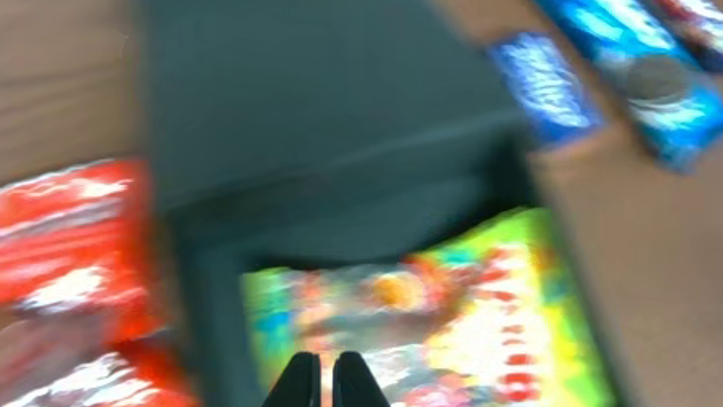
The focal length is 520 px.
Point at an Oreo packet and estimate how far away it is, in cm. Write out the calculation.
Pixel: (542, 82)
Edge pixels: (514, 36), (577, 139)
Size in the image = √((577 − 514)² + (139 − 36)²) = 121 px
Physical size ≈ 7.9 cm
Depth = focal length × physical size ÷ size in the image = 520 × 7.9 ÷ 121 = 34.0 cm
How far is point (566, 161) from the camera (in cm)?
34.6
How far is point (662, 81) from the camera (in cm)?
31.9
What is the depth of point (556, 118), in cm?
33.1
